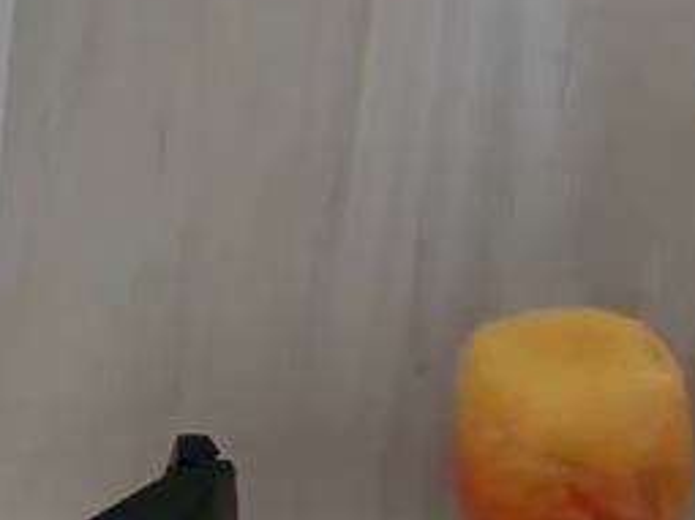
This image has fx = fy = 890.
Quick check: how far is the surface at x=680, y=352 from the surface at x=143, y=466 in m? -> 0.072 meters
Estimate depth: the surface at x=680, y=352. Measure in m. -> 0.109 meters
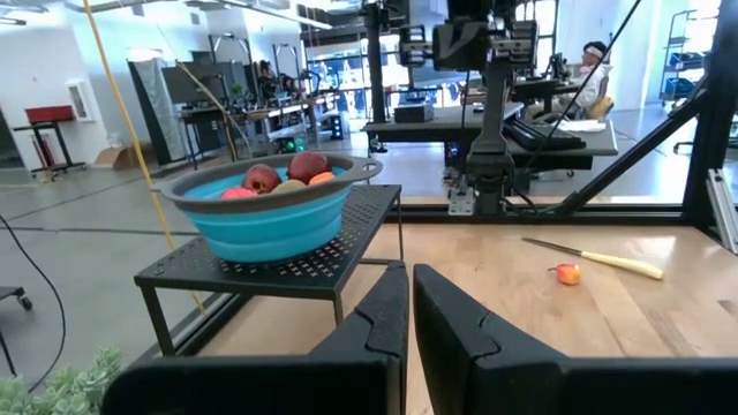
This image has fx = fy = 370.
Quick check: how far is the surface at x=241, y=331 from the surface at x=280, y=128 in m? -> 5.066 meters
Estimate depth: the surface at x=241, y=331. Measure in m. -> 0.492 meters
